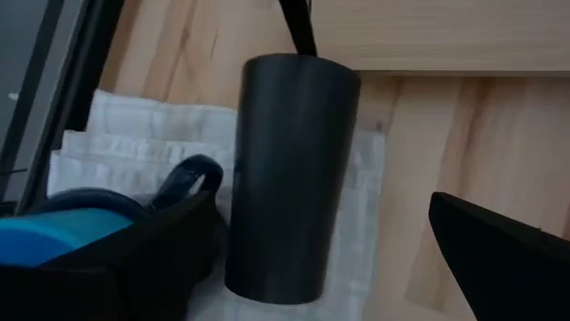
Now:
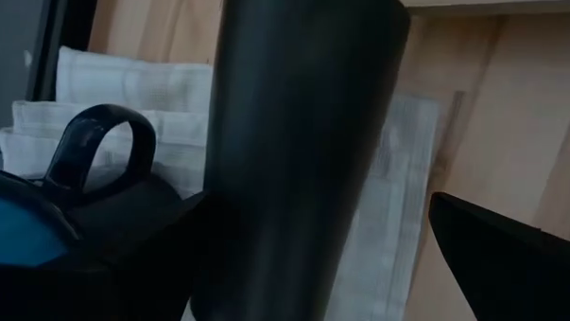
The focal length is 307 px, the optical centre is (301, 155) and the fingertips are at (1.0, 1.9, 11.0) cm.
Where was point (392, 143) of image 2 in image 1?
[358, 162]
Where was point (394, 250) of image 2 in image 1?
[363, 240]
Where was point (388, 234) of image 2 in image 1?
[359, 229]
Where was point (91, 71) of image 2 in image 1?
[124, 110]
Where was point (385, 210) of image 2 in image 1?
[355, 211]
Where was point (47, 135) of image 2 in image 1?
[89, 159]
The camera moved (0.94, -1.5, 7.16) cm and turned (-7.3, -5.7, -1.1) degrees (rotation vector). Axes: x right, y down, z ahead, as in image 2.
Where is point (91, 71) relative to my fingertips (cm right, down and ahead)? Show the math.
Same point in image 1: (124, 110)
Lens distortion: small
Corrected for the turn = (124, 110) rotated by (7.3, 5.7, 1.1) degrees = (160, 69)
Shift in x = 160 − 91 = 69 px
Pixels from centre = 160 − 301 = -141 px
Depth = (focal length × move right − pixels from centre × move ahead) ÷ shift = (307 × 0.94 − (-141) × 7.16) ÷ 69 = (288.58 − (-1009.56)) ÷ 69 = 1298.14 ÷ 69 = 18.8 cm
Right of the camera ≈ -13.1 cm
Down from the camera ≈ -5.2 cm
From the fingertips = (right, down, depth) − fingertips = (-13.1, -5.2, 18.8) − (1.0, 1.9, 11.0) = (-14.1, -7.1, 7.8) cm
Between the fingers? no
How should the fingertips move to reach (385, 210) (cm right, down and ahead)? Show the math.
Same point in image 1: (355, 211)
Lens distortion: small
Corrected for the turn = (355, 211) rotated by (7.3, 5.7, 1.1) degrees = (385, 173)
Shift in y = 173 − 210 = -37 px
Pixels from centre = 173 − 155 = 18 px
Depth = (focal length × move down − pixels from centre × move ahead) ÷ shift = (307 × (-1.5) − 18 × 7.16) ÷ (-37) = (-460.5 − 128.88) ÷ (-37) = -589.38 ÷ (-37) = 15.9 cm
Right of the camera = (x − centre x) × depth ÷ focal length = (385 − 301) × 15.9 ÷ 307 = 4.4 cm
Down from the camera = (y − centre y) × depth ÷ focal length = (210 − 155) × 15.9 ÷ 307 = 2.8 cm
From the fingertips = (right, down, depth) − fingertips = (4.4, 2.8, 15.9) − (1.0, 1.9, 11.0) = (3.4, 0.9, 4.9) cm
Between the fingers? no
